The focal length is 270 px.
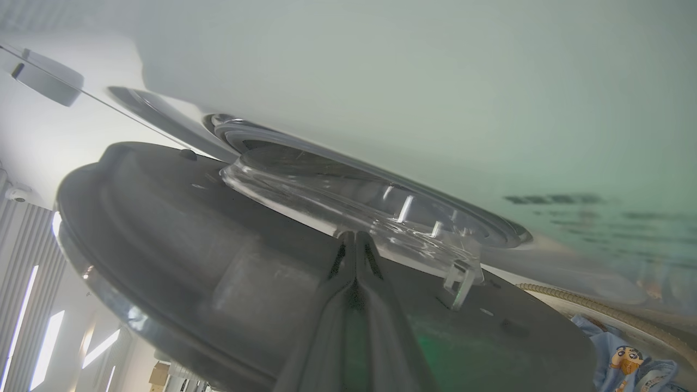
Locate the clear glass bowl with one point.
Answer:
(348, 201)

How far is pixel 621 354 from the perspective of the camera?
0.341m
